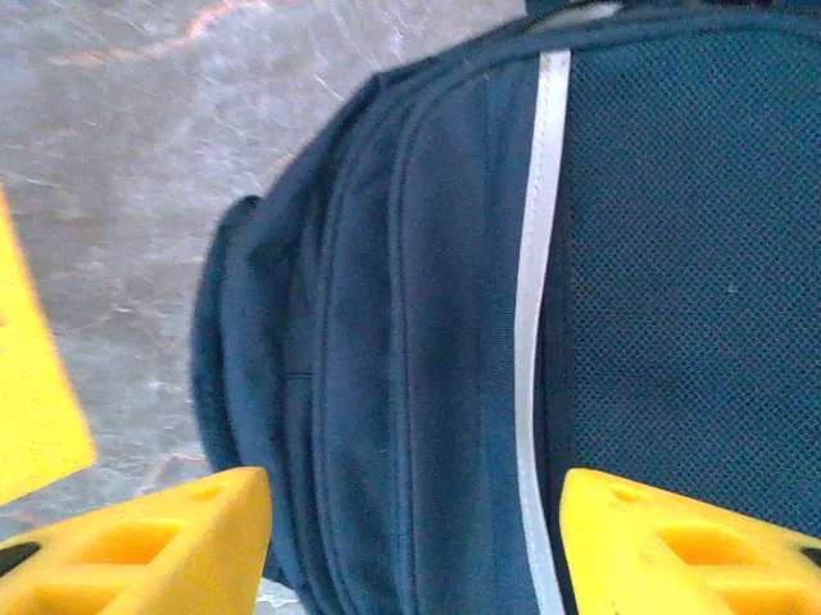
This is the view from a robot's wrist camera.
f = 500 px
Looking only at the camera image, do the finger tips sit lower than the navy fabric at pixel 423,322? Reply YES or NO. YES
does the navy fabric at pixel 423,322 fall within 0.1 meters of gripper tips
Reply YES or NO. YES
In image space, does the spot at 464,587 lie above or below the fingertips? below
